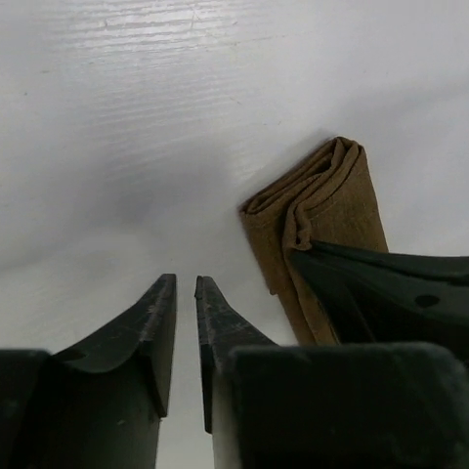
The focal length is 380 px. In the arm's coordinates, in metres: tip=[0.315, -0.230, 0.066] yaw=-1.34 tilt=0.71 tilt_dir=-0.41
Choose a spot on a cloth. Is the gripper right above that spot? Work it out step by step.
Cloth: pixel (322, 200)
Spot straight below the gripper: (140, 240)
Error right in the picture: about 0.103 m
Error up in the picture: about 0.013 m
Picture right, in the arm's axes = (cos(yaw), sin(yaw)) = (cos(-1.34), sin(-1.34)) = (0.229, -0.973)
Picture up, in the arm's axes = (-sin(yaw), cos(yaw)) = (0.973, 0.229)
Move = error right * picture right + error up * picture up = 0.103 * (0.229, -0.973) + 0.013 * (0.973, 0.229) = (0.036, -0.097) m
New position = tip + move = (0.315, -0.230) + (0.036, -0.097) = (0.351, -0.327) m
Distance to move = sqrt(0.036^2 + (-0.097)^2) = 0.103 m
Lined up (within 0.02 m)? 0.103 >= 0.02, so no
